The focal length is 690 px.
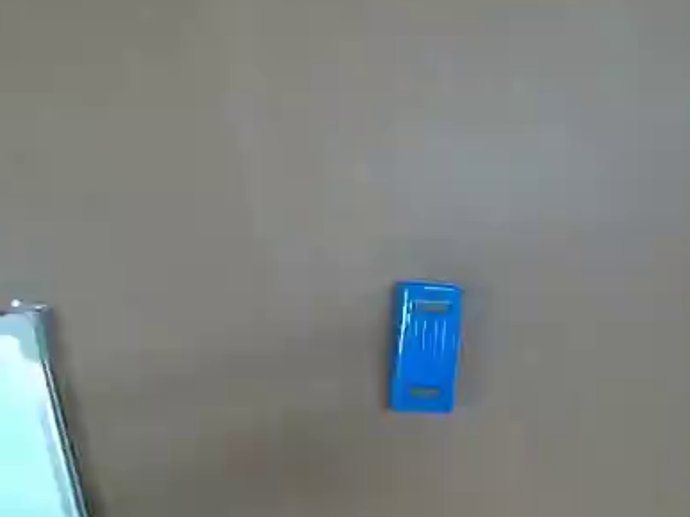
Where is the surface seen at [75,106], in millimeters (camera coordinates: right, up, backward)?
(-229, 129, -610)

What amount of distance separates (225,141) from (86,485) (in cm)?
33.3

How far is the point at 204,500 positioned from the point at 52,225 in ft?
0.908

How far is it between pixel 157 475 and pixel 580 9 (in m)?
0.543

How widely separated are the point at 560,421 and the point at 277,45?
0.406 metres

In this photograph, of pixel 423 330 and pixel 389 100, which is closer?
pixel 423 330

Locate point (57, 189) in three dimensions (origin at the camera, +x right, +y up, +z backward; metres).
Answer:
(-0.248, 0.058, -0.612)

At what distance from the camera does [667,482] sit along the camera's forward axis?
0.589 meters

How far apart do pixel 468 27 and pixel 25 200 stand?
1.332 feet

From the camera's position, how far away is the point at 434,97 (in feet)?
1.949

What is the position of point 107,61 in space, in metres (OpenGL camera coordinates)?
(-0.200, 0.165, -0.608)

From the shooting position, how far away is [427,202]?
1.954 feet

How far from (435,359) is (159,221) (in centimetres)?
26.5

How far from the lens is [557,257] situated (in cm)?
59.1

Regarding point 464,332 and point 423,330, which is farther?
point 464,332

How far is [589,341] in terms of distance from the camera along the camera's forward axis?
59.1 cm

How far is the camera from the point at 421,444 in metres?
0.600

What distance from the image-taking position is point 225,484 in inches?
23.99

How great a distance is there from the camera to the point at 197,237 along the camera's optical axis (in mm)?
607

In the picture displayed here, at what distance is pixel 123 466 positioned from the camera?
61.4 centimetres
